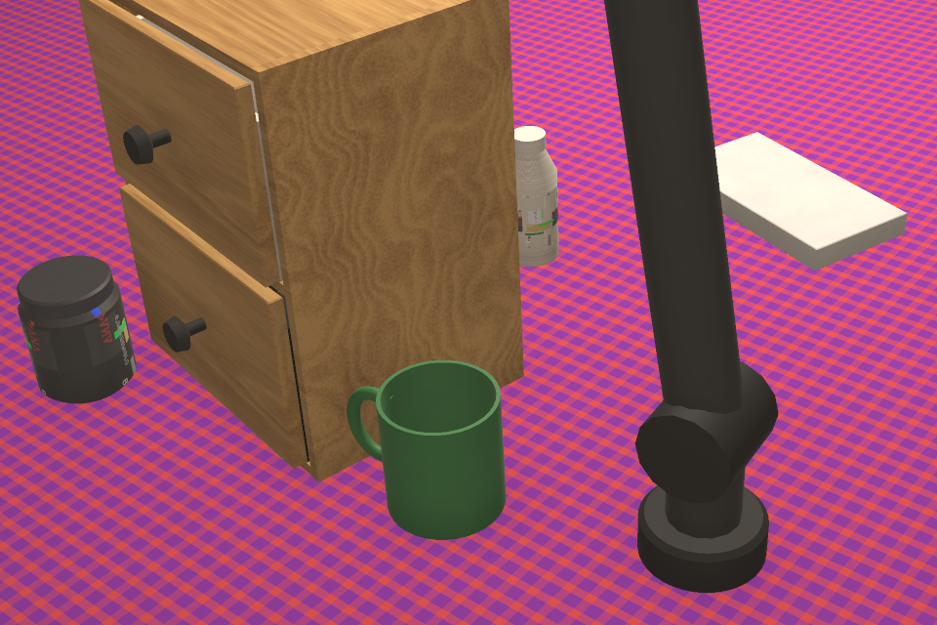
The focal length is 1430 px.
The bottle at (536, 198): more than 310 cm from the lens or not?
No.

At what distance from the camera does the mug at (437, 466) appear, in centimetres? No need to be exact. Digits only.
96

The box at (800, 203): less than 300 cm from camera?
Yes.

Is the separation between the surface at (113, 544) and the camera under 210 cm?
Yes.

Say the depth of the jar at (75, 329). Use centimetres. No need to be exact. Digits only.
110

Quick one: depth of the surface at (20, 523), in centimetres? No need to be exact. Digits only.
103

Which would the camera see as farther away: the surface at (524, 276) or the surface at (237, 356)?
surface at (524, 276)

